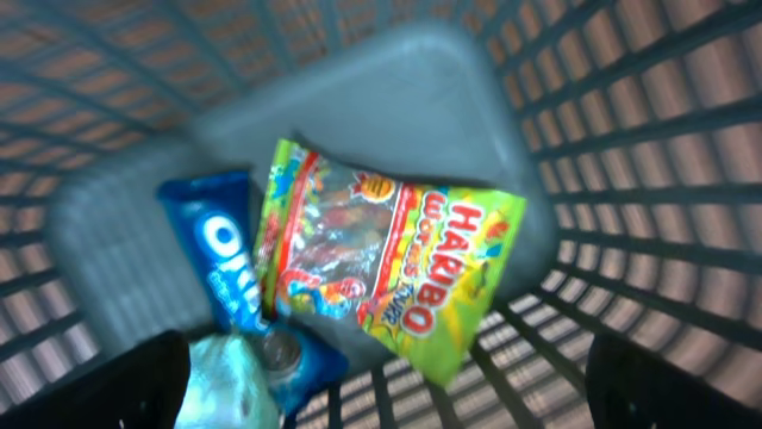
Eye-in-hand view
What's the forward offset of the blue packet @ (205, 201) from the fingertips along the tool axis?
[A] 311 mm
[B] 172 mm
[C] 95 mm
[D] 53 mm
[B]
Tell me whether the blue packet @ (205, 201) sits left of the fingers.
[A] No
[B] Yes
[B]
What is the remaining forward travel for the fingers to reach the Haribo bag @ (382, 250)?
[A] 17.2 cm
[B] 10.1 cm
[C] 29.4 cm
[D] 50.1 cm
[A]
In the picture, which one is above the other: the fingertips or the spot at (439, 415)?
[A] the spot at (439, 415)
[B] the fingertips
[B]
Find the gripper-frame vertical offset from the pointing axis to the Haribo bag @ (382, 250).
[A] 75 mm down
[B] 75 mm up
[A]
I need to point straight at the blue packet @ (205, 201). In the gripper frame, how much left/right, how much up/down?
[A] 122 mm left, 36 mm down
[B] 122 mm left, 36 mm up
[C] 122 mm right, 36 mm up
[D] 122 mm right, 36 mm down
[A]
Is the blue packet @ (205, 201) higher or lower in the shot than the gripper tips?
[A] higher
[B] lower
[A]
